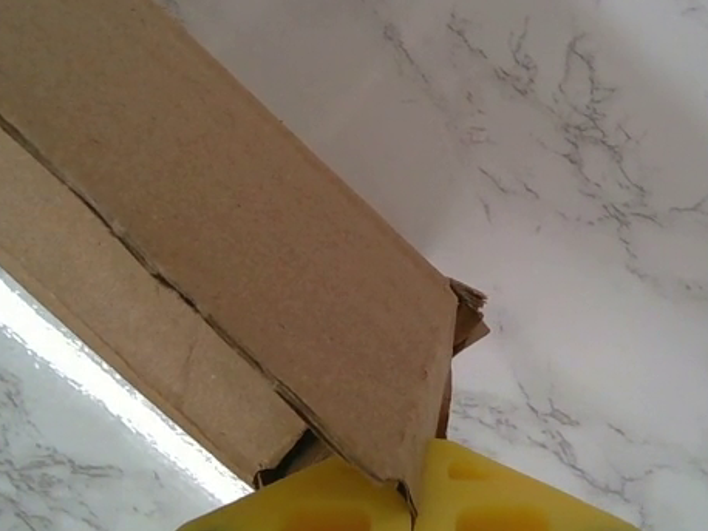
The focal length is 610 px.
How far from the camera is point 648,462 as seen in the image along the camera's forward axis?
0.27 metres

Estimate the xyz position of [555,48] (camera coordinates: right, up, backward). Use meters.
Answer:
(0.089, 0.096, -0.258)

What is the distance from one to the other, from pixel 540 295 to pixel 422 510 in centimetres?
20.9

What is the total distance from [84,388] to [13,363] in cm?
3.1

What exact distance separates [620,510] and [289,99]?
0.769ft

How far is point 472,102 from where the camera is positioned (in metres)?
0.26

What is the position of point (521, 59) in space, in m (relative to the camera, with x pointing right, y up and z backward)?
(0.074, 0.091, -0.259)

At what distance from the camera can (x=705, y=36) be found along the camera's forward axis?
0.841 ft

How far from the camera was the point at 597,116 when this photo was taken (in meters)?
0.26

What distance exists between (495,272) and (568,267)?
0.03 meters

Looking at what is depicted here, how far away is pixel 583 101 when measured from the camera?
0.851 ft

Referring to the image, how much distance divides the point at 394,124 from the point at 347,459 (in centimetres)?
20.6

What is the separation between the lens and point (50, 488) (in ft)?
0.89

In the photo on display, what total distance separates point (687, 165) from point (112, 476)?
0.938 feet

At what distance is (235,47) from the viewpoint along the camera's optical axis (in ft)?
0.86

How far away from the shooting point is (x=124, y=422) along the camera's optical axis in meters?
0.27

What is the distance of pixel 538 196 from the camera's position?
0.26 m

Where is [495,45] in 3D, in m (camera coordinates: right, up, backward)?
(0.062, 0.097, -0.259)
